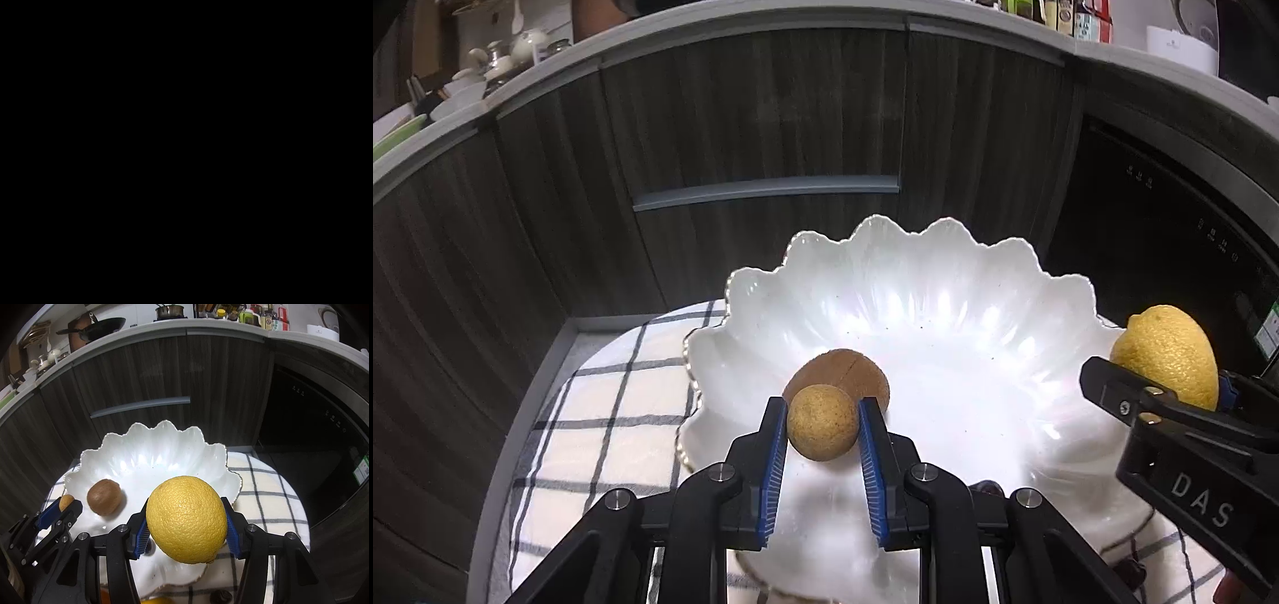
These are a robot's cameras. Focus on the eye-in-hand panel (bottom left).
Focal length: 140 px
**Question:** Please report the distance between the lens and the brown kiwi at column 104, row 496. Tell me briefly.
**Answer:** Somewhere near 18.6cm.

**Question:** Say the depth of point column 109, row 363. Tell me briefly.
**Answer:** Somewhere near 47.1cm.

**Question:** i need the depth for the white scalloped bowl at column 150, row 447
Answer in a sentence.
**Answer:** The white scalloped bowl at column 150, row 447 sits about 27.9cm away.

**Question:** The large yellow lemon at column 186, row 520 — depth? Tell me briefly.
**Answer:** Looks like 7.1cm.

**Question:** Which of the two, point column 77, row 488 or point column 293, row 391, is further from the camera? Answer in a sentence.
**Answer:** The more distant is point column 293, row 391.

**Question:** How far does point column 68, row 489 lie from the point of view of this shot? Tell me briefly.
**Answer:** 18.4cm from the camera.

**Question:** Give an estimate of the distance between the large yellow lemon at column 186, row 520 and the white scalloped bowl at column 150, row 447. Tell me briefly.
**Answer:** Looks like 22.8cm.

